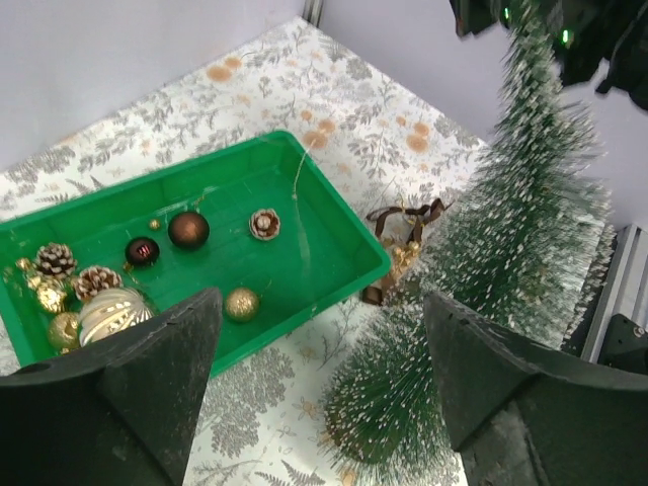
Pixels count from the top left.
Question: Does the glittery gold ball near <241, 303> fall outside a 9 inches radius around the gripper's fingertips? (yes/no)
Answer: yes

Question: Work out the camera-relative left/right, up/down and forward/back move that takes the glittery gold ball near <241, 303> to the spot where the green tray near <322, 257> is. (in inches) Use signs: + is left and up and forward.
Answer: [-3.5, 1.9, 3.5]

